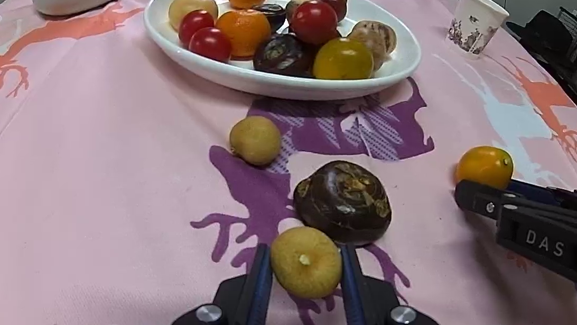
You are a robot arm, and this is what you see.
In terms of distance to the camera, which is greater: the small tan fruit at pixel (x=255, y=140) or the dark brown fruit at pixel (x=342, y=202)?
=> That's the small tan fruit.
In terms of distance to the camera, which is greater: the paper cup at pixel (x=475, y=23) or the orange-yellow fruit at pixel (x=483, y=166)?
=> That's the paper cup.
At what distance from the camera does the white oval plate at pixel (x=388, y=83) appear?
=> It's roughly 215 millimeters from the lens.
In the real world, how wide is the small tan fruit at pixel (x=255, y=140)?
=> It measures about 29 millimeters.
